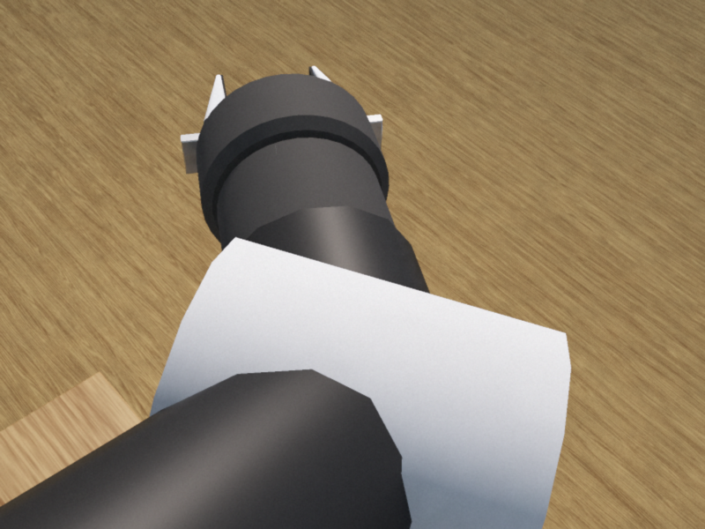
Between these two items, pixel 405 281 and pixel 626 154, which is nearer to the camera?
pixel 405 281

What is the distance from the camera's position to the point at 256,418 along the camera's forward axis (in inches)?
7.81

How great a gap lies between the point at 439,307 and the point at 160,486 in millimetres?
109

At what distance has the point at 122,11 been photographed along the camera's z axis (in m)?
2.45

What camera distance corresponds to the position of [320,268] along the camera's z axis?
0.26 metres

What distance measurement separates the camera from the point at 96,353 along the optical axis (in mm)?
1652

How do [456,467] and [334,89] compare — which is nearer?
[456,467]

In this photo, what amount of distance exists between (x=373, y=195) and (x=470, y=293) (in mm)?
1600

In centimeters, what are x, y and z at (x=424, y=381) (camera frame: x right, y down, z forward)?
(2.0, 3.2, 22.3)

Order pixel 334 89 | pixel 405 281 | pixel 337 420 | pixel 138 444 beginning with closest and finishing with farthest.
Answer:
pixel 138 444
pixel 337 420
pixel 405 281
pixel 334 89

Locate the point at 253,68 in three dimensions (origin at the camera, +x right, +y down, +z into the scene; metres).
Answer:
(-0.288, -0.570, 2.350)

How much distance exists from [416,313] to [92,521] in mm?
114

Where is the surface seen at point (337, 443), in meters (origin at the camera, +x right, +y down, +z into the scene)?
(-0.004, 0.045, 0.203)

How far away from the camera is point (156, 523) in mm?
163

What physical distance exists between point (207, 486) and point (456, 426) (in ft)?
0.24

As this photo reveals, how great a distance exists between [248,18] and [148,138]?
0.64 metres

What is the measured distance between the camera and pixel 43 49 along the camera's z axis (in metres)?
2.28

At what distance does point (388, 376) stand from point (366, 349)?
0.01m

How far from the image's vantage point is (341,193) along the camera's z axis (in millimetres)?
303

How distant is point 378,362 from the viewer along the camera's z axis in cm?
22.5

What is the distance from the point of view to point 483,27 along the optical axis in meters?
2.66

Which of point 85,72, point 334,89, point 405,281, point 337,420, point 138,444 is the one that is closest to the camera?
point 138,444

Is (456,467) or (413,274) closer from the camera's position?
(456,467)
